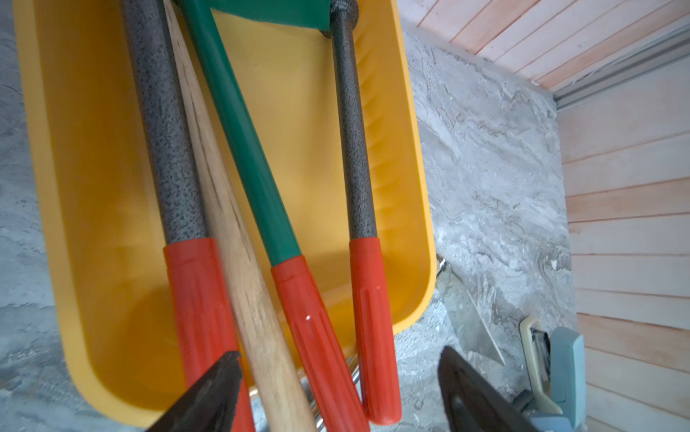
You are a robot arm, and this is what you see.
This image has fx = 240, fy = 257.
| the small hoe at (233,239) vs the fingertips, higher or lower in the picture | higher |
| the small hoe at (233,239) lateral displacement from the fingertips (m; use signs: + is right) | -0.06 |
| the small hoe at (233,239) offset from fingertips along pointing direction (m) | 0.06 |
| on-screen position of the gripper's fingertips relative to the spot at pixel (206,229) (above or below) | below |
